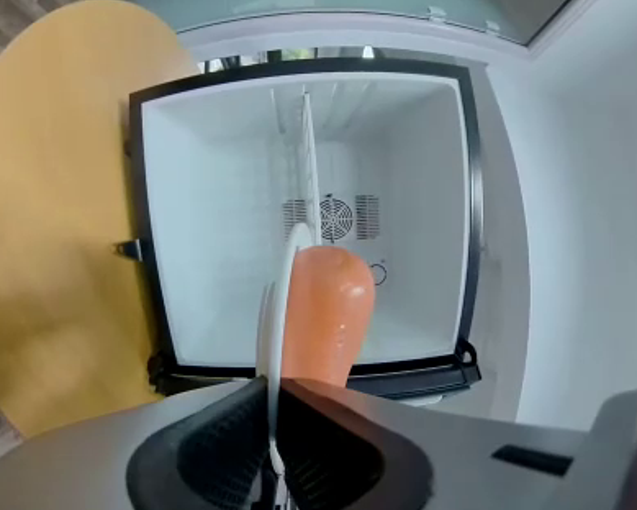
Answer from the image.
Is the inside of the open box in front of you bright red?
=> No, the inside of the open box is white.
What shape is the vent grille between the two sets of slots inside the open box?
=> Round
What is the depth value of point (390,110)?
=> 36.2 cm
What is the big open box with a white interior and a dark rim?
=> It looks like a small fridge or cooler box.
